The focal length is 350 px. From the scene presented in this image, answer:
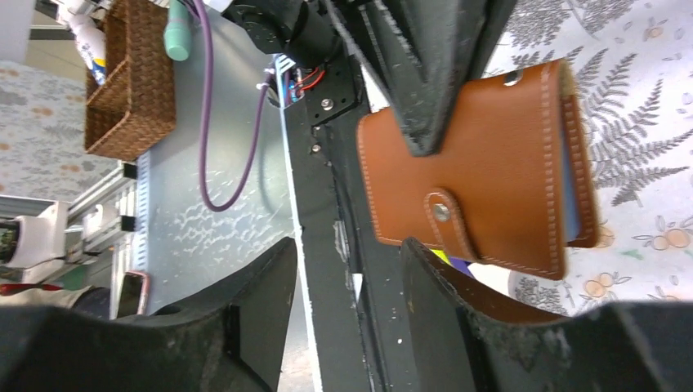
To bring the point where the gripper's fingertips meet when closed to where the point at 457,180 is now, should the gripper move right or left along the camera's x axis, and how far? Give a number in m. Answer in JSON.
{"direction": "right", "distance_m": 0.049}

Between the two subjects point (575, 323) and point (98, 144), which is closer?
point (575, 323)

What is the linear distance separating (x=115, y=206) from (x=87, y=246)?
101mm

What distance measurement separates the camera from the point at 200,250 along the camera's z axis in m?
0.52

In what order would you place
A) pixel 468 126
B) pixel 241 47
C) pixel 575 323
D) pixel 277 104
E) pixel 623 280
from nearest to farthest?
1. pixel 575 323
2. pixel 468 126
3. pixel 623 280
4. pixel 277 104
5. pixel 241 47

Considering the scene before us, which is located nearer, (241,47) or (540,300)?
(540,300)

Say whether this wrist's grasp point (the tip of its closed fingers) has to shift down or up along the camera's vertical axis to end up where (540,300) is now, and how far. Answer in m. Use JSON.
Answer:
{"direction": "down", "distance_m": 0.061}

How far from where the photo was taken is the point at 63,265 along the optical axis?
0.76 m

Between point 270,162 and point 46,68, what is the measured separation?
94.35 inches

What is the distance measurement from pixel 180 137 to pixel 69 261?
0.41 meters

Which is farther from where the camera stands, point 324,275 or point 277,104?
point 277,104

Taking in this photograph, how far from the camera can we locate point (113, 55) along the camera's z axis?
2.140 feet

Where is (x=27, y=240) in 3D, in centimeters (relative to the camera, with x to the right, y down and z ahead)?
(-67.2, 8.4, 72.8)

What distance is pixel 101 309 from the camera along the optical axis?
2.597 feet

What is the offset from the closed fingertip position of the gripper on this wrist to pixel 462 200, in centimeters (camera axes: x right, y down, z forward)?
(5.2, -1.8, 1.0)

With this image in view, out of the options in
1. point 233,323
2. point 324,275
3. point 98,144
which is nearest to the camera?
point 233,323

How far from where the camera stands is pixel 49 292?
898 millimetres

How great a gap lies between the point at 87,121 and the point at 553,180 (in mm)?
805

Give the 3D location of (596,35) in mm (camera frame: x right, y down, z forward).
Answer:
(203, -136, 288)

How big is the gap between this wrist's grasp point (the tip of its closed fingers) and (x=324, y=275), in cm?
24.8

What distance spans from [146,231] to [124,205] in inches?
4.49

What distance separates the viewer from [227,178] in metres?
0.52

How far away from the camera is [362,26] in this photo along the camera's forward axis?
153 millimetres

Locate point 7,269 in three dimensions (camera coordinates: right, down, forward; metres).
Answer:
(-0.738, 0.149, 0.755)

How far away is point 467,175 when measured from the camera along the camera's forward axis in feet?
0.50

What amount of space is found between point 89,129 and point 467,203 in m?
0.76

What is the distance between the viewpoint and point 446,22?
12.5 centimetres
